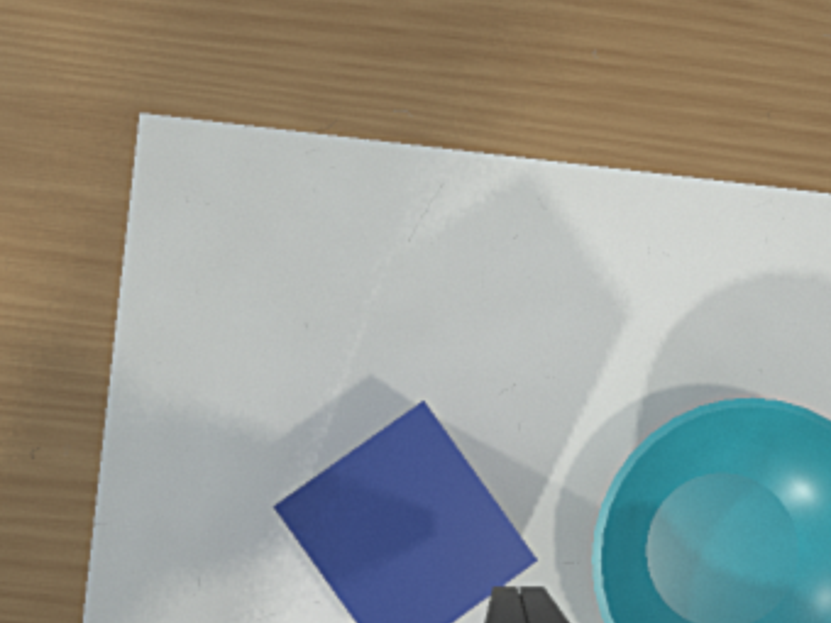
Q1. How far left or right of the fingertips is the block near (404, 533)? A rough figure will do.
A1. 3 cm left

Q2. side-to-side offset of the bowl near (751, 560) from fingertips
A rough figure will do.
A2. 9 cm right

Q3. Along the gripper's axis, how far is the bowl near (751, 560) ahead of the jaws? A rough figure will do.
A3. 11 cm

